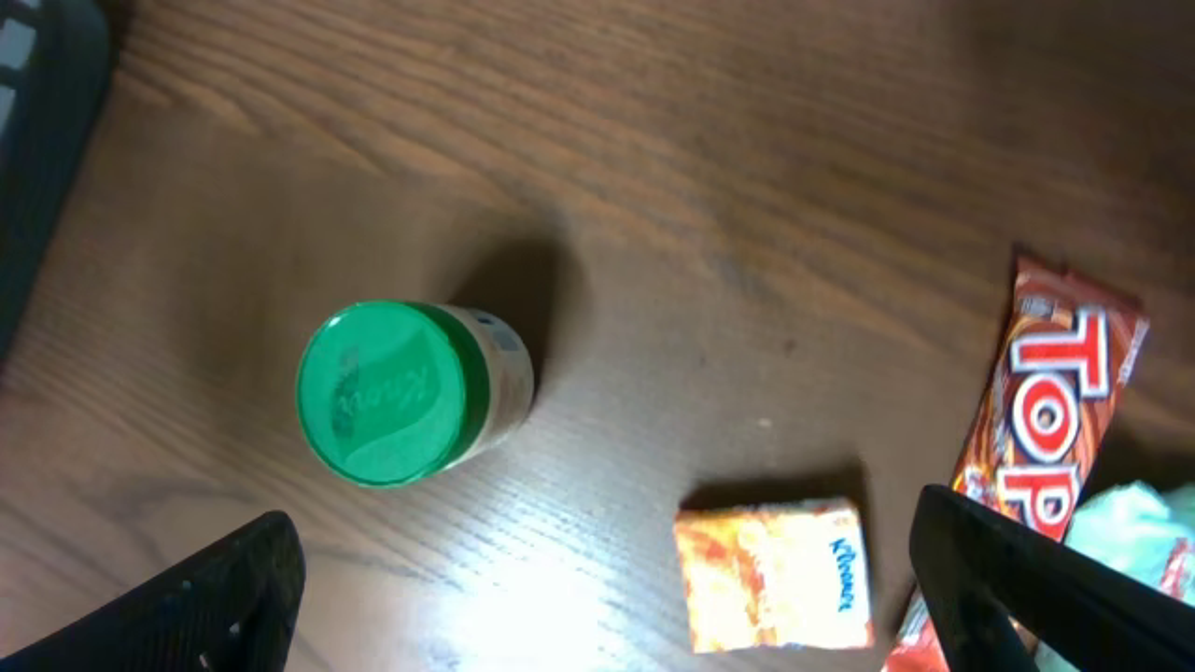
For someone being photographed and looking back at this camera, is the red TOP candy bar on their left or right?
(A) right
(B) left
-> (B) left
Assuming grippers parked at each side edge of the image and the closer one picks things up, will the left gripper pick up the red TOP candy bar?
(A) no
(B) yes
-> (A) no
